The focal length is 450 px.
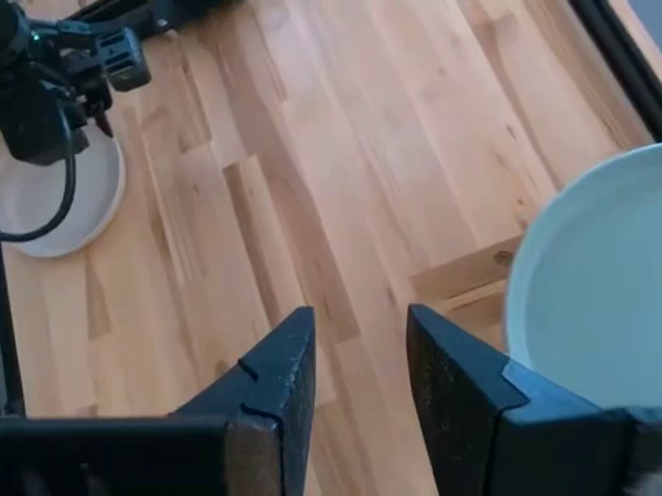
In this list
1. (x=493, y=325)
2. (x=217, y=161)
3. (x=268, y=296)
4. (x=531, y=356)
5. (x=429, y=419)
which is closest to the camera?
(x=429, y=419)

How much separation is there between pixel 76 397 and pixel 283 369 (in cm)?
53.2

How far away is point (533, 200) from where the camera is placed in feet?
1.415

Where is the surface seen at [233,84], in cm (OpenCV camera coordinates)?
(-11.7, -19.6, 53.2)

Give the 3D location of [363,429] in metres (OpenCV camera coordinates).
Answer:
(0.030, 0.173, 0.425)

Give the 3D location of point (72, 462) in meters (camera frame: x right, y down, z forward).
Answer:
(-0.020, 0.017, 0.034)

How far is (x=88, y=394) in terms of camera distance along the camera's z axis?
494 millimetres

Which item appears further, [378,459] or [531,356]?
[378,459]

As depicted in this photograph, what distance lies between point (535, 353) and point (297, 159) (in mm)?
335

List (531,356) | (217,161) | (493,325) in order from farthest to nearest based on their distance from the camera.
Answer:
(217,161), (493,325), (531,356)

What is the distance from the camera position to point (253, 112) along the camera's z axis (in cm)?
51.9

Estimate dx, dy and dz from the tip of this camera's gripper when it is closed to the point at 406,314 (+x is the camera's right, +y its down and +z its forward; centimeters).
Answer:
(6.5, 4.6, 32.8)

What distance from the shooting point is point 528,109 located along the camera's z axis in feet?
1.473

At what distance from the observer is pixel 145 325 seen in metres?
0.495

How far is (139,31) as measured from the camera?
0.565m

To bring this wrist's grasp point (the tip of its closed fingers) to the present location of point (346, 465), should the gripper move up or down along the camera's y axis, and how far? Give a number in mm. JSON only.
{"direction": "down", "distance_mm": 187}

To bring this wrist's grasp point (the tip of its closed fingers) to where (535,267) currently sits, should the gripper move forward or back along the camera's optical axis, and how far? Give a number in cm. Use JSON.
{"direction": "forward", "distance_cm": 13.1}

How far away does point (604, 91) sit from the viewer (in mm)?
436

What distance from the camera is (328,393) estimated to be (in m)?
0.438

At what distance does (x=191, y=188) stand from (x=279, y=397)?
0.489m

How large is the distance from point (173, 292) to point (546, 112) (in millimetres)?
434

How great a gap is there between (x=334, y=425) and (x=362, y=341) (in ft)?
0.279

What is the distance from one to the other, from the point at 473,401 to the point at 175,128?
54.0 centimetres

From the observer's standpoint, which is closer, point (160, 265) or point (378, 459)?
point (378, 459)

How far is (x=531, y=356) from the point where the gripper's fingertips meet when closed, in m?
0.161

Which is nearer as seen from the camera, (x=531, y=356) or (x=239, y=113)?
(x=531, y=356)

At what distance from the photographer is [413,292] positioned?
17.30 inches
